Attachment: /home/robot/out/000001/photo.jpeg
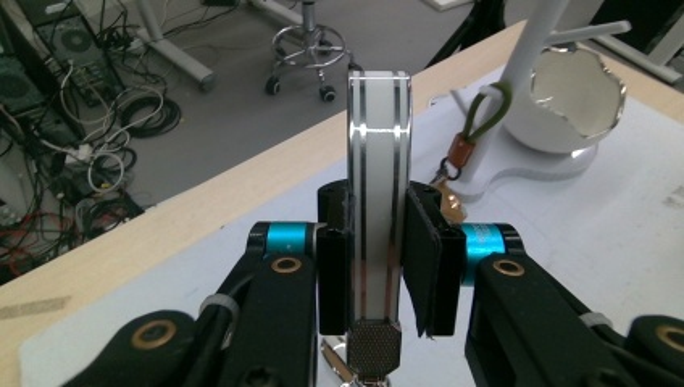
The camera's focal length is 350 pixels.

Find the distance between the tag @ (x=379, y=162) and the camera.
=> about 0.086 m
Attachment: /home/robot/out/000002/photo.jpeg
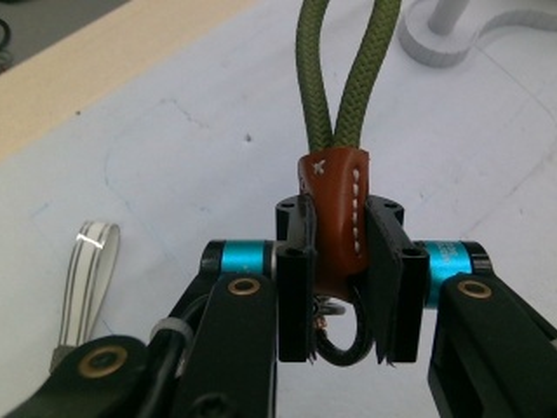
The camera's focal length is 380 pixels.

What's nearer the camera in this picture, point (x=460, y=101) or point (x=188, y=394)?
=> point (x=188, y=394)
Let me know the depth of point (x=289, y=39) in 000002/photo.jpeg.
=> about 0.296 m
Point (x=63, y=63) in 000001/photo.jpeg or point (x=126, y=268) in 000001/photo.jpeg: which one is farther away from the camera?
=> point (x=63, y=63) in 000001/photo.jpeg
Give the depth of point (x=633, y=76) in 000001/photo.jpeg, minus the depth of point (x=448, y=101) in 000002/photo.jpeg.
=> 0.315 m
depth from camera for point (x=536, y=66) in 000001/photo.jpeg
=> about 0.385 m
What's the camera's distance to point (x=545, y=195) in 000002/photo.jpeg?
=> about 0.257 m
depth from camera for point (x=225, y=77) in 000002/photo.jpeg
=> about 0.286 m
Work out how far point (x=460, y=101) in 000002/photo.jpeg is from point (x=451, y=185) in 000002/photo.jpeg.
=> about 0.070 m
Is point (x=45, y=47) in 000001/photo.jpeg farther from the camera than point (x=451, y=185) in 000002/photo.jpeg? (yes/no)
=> yes
